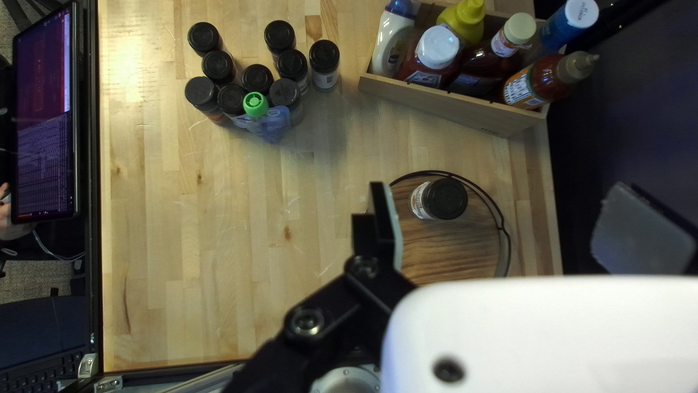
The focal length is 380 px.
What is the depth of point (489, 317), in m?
0.073
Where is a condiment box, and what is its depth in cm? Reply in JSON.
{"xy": [498, 119], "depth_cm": 59.0}
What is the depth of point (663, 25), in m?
0.621
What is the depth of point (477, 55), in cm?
52.8
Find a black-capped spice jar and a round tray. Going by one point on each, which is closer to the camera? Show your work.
Black-capped spice jar: pixel (323, 56), depth ≈ 55.3 cm
Round tray: pixel (454, 247), depth ≈ 62.3 cm
Comparison: 55.3 < 62.3
Closer to the camera: black-capped spice jar
